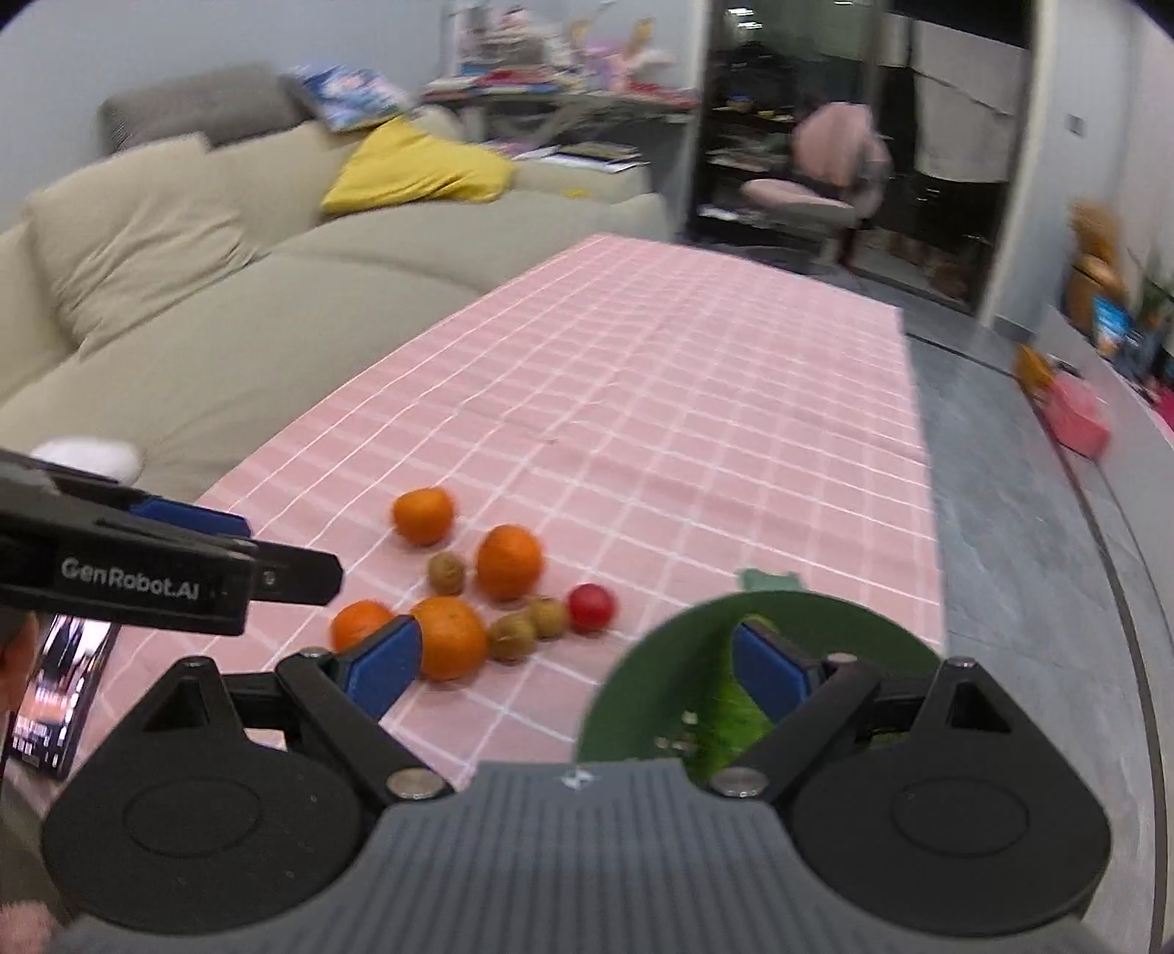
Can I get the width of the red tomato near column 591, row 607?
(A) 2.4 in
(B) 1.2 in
(B)
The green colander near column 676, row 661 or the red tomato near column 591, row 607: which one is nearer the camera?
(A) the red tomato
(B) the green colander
(B)
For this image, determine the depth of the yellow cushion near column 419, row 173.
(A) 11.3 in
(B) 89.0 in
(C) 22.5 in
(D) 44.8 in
(D)
